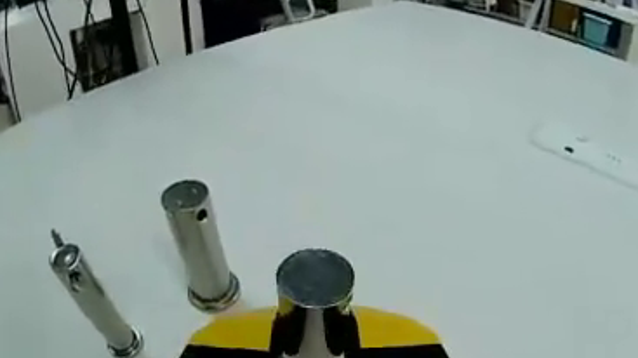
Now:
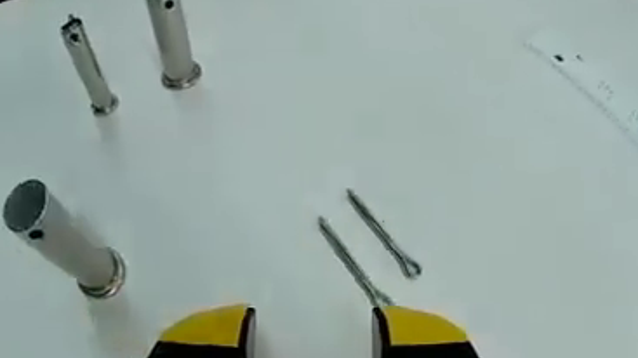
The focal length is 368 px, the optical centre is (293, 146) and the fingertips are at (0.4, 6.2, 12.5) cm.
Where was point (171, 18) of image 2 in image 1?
[205, 230]
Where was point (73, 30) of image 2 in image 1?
[71, 265]
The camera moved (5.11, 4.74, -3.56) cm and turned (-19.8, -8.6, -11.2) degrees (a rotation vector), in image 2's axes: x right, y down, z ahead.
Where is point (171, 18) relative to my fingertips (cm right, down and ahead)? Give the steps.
In image 1: (205, 230)
Lens distortion: too large to triangulate
Estimated depth ≈ 18.2 cm
Right of the camera ≈ -6.6 cm
Down from the camera ≈ -6.9 cm
From the fingertips = (right, down, depth) − fingertips = (-6.6, -6.9, 18.2) − (0.4, 6.2, 12.5) = (-7.0, -13.1, 5.7) cm
Between the fingers? no
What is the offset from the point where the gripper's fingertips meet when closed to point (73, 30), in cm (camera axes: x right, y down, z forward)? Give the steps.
In image 1: (71, 265)
Lens distortion: too large to triangulate
Estimated depth ≈ 15.9 cm
Right of the camera ≈ -11.4 cm
Down from the camera ≈ -6.0 cm
From the fingertips = (right, down, depth) − fingertips = (-11.4, -6.0, 15.9) − (0.4, 6.2, 12.5) = (-11.8, -12.2, 3.4) cm
Between the fingers? no
